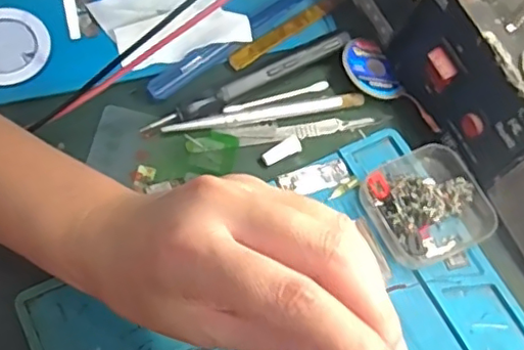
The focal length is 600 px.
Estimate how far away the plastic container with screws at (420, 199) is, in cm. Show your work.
Opposite edges: (398, 157), (457, 256)
Actual size ≈ 6.6 cm
Size in pixels = √((457 − 398)² + (256 − 157)²) = 115 px
Depth = focal length × actual size ÷ size in pixels = 600 × 6.6 ÷ 115 = 34.4 cm
